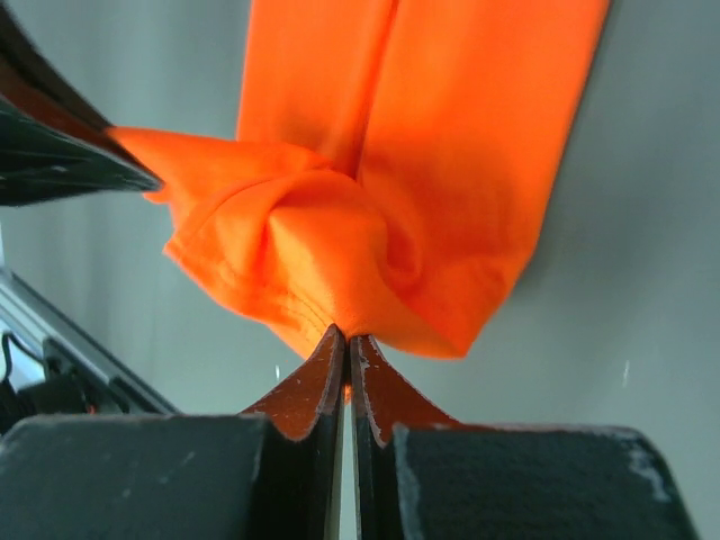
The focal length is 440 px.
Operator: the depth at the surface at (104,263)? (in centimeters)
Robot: I'd say 47.8 cm.
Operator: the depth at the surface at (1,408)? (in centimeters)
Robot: I'd say 48.2 cm.
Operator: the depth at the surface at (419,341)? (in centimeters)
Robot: I'd say 17.1 cm.
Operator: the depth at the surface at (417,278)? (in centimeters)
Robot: I'd say 21.6 cm.
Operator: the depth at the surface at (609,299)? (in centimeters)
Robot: I'd say 21.1 cm.
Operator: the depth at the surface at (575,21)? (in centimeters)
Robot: I'd say 19.0 cm.
